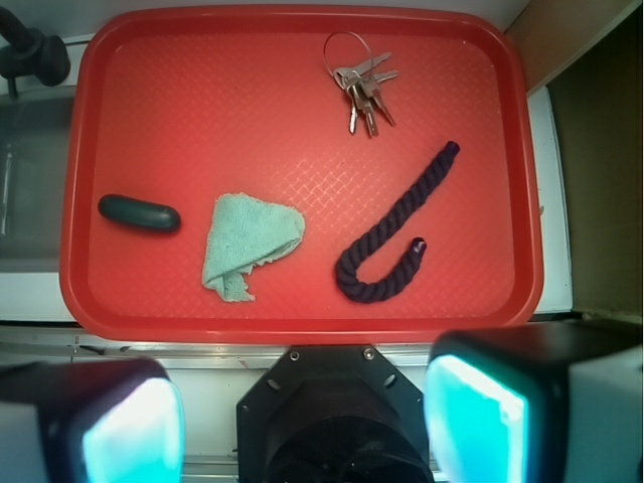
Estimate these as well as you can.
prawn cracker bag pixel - no prawn cracker bag in view
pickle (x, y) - 139,213
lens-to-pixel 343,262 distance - 279 mm
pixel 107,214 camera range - 279 mm
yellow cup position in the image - not visible
